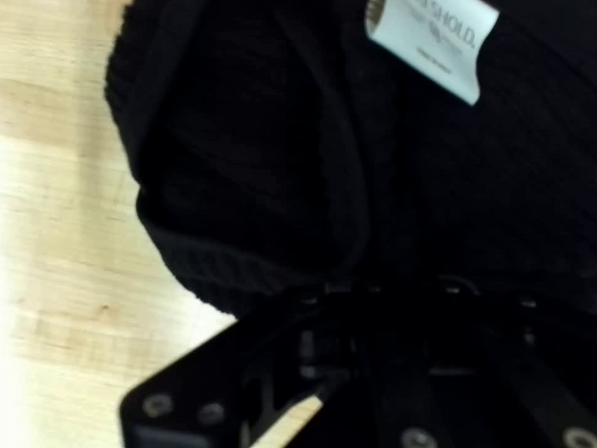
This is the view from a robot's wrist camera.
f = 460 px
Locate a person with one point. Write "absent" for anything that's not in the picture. absent
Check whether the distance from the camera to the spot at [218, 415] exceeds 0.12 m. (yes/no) No
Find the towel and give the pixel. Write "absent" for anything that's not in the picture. [257, 162]
